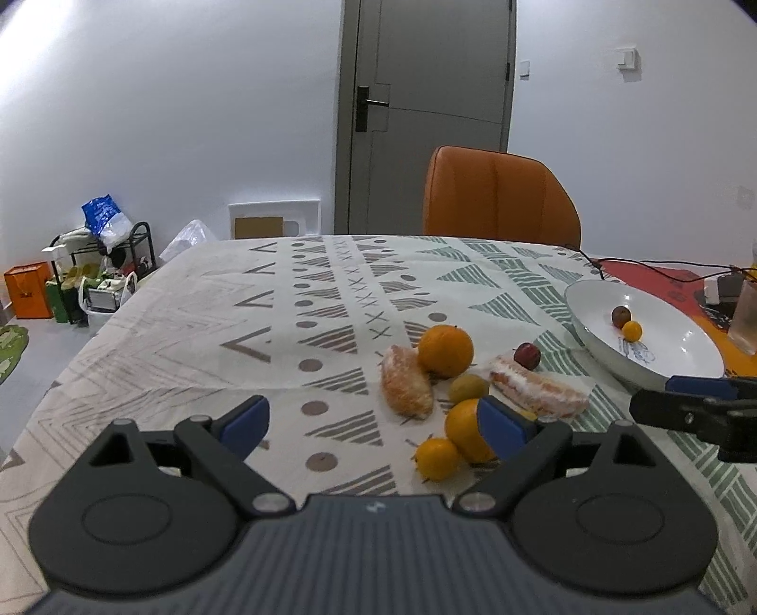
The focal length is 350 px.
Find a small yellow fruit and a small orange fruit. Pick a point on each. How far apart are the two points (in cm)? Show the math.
Small yellow fruit: at (437, 458), depth ≈ 17.6 cm
Small orange fruit: at (445, 347), depth ≈ 25.3 cm
Offset across the image ≈ 5.6 cm
Depth offset = 25.3 − 17.6 = 7.7 cm
Distance = √(offset across the image² + depth offset²) = √(5.6² + 7.7²) = 9.5 cm
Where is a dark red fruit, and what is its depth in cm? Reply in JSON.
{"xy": [526, 355], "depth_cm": 26.8}
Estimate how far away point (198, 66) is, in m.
1.191
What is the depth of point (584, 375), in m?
0.265
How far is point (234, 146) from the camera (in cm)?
143.1
